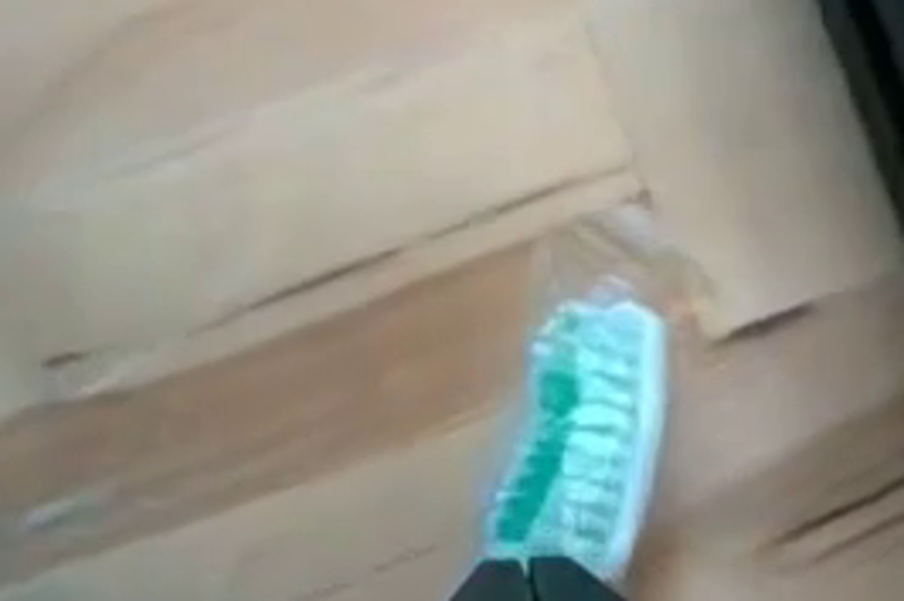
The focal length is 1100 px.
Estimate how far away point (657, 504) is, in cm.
12.6
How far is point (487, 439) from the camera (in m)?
0.126
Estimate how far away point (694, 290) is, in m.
0.126
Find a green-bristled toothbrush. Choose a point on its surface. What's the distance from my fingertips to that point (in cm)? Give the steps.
Where the fingertips would meet: pixel (543, 593), depth ≈ 10.9 cm
Green-bristled toothbrush: pixel (569, 507), depth ≈ 11.8 cm
Ahead = object depth − fingertip depth = 11.8 − 10.9 = 0.9 cm
Right of the fingertips ≈ 0.4 cm
Down from the fingertips ≈ -0.8 cm
Total distance = √(ahead² + right² + down²) = √(0.9² + 0.4² + (-0.8)²) = 1.3 cm
